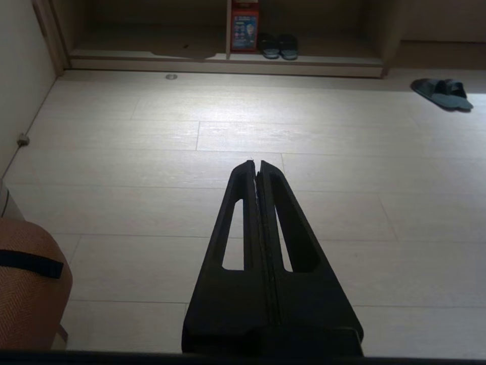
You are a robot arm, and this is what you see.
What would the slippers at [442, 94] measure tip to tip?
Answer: Approx. 0.7 feet
